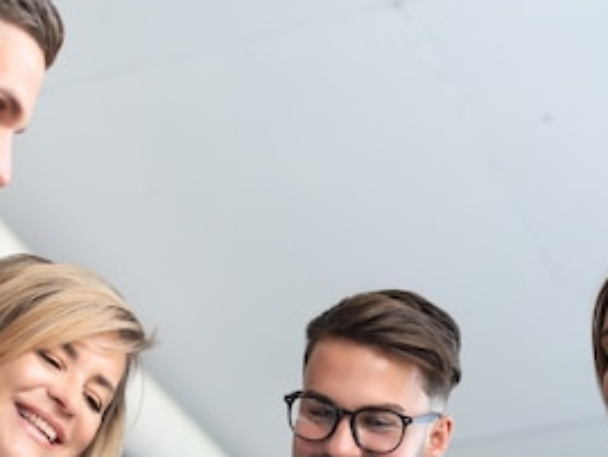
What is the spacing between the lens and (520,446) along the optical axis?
22.6 ft

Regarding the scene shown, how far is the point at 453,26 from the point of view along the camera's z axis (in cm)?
503

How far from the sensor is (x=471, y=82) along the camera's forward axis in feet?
17.0

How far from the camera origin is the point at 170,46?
16.9 ft

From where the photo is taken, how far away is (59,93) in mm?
5348

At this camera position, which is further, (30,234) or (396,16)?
(30,234)

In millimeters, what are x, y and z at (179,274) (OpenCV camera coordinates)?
(-422, 158, 6095)

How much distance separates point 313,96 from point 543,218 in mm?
931

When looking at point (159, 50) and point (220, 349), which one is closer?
point (159, 50)

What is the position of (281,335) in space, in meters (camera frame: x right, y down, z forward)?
(-0.08, 0.38, 6.37)

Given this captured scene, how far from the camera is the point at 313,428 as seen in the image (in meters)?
3.28

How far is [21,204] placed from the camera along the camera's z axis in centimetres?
584

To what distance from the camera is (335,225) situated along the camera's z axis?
5.79 m

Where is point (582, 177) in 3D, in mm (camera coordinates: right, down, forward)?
(861, -158, 5525)

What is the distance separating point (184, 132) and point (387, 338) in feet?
7.21

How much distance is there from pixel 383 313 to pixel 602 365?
586 millimetres

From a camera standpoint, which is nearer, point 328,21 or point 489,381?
point 328,21

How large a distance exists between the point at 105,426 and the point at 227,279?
2882mm

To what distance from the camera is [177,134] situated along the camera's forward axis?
546cm

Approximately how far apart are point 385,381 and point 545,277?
2.72 metres

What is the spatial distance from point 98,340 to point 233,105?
228cm
